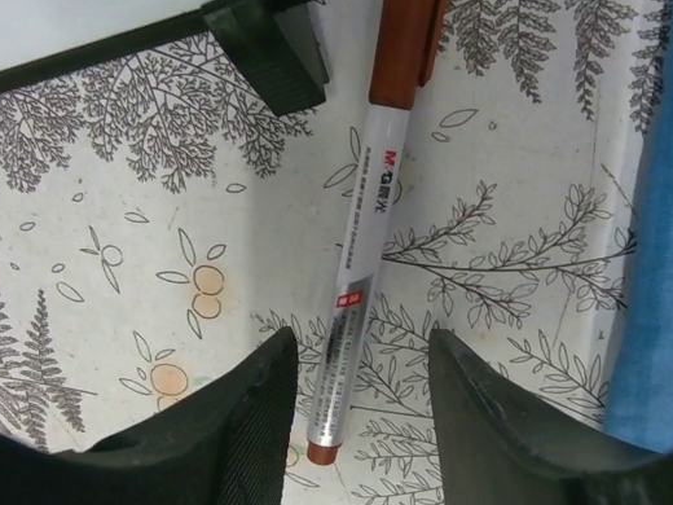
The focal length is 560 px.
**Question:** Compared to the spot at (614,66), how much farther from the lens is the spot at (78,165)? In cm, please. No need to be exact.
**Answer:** About 4 centimetres

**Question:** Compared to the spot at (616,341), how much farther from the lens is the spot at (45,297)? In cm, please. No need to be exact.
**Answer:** About 4 centimetres

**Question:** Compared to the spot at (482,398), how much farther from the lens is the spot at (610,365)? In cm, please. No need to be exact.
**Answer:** About 5 centimetres

